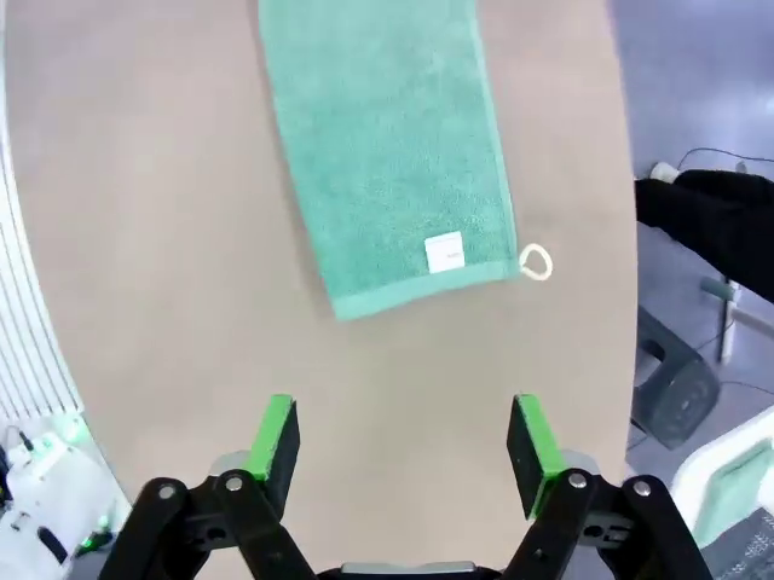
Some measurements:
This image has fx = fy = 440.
(1) in the photo, does the small white sewn label have to go down or up to get to the mint green towel at <385, 109>?
Solution: Up.
(2) Is the small white sewn label broader than 2 in? (yes/no)
Solution: No.
